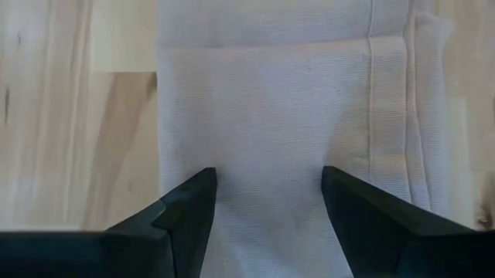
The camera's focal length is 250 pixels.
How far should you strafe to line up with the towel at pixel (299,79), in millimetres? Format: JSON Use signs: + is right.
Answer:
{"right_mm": 13}
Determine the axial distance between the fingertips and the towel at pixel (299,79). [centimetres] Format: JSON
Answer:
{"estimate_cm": 2.0}
